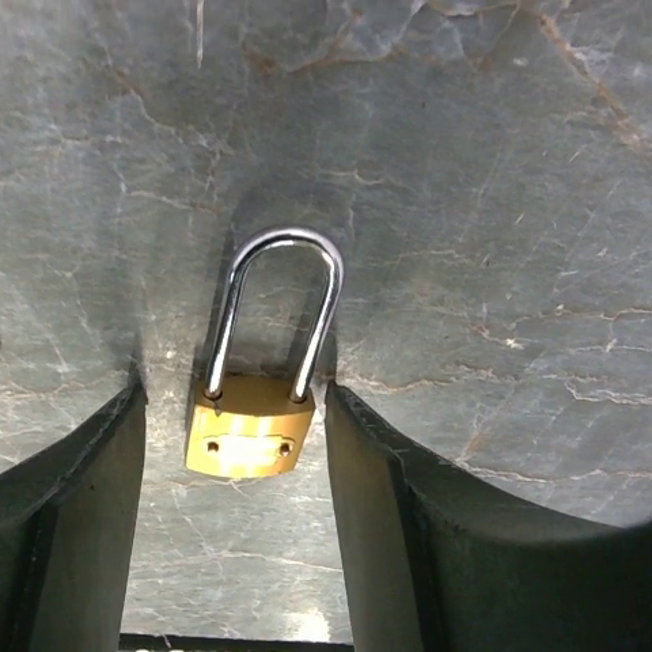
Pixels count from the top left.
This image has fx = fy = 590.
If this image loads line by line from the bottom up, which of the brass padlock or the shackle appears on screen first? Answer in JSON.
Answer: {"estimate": "the brass padlock"}
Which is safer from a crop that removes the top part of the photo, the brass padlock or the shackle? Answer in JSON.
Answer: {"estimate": "the brass padlock"}
